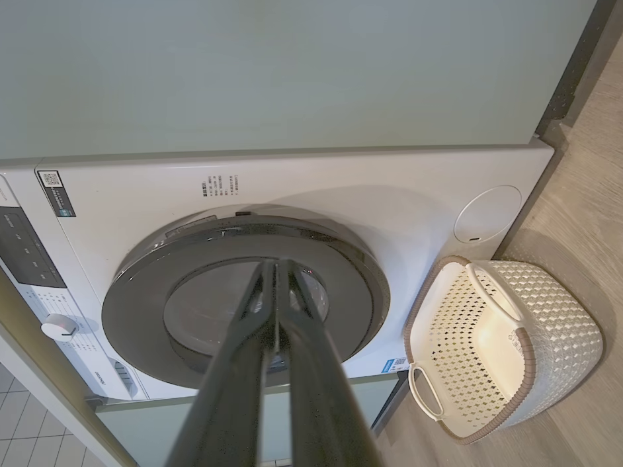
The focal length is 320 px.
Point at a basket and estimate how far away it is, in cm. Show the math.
Location: (502, 335)
Edges: (421, 409), (553, 277)
Size in pixels = √((553 − 421)² + (409 − 277)²) = 187 px
Actual size ≈ 31.2 cm
Depth = focal length × actual size / size in pixels = 320 × 31.2 / 187 = 53.4 cm
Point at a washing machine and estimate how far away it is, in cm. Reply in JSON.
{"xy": [129, 239], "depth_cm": 42.4}
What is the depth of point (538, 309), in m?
0.410
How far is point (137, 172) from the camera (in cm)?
36.6
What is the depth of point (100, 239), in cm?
41.5
